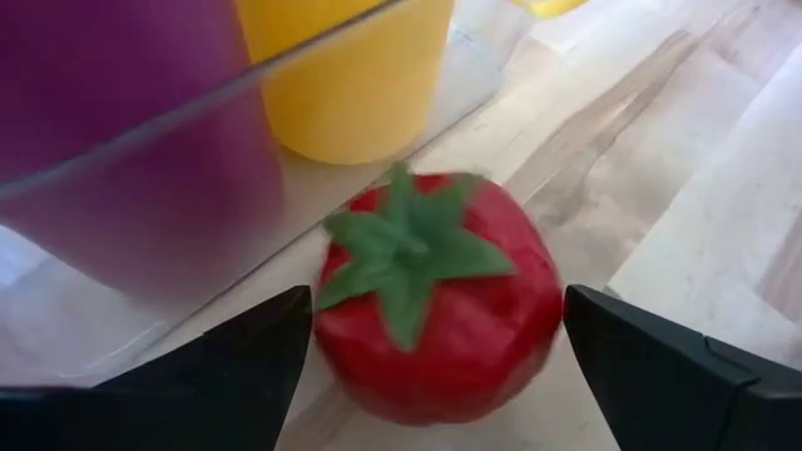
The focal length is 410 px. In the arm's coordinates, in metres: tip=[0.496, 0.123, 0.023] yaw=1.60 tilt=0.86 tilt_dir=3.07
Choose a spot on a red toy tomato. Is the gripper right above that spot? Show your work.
Red toy tomato: pixel (439, 307)
Spot straight below the gripper: (441, 300)
Gap right in the image: about -0.006 m
Gap up in the image: about -0.010 m
Image right, in the arm's axes = (cos(yaw), sin(yaw)) = (cos(1.60), sin(1.60)) = (-0.029, 1.000)
Image up, in the arm's axes = (-sin(yaw), cos(yaw)) = (-1.000, -0.029)
Move = gap right * image right + gap up * image up = -0.006 * (-0.029, 1.000) + (-0.010) * (-1.000, -0.029) = (0.010, -0.006) m
Target = tip + move = (0.496, 0.123) + (0.010, -0.006) = (0.506, 0.117) m
Distance to move = sqrt(0.010^2 + (-0.006)^2) = 0.012 m
Lined up (within 0.02 m)? 0.012 < 0.02, so yes
